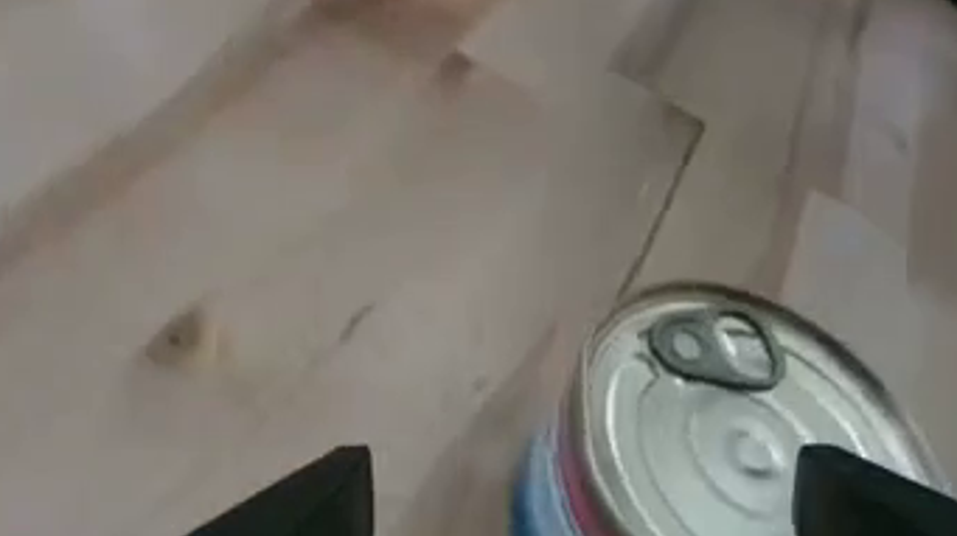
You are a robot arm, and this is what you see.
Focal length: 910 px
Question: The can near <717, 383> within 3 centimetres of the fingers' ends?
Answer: no

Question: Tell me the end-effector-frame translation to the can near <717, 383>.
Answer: right 3.3 centimetres, then down 2.1 centimetres, then forward 7.7 centimetres

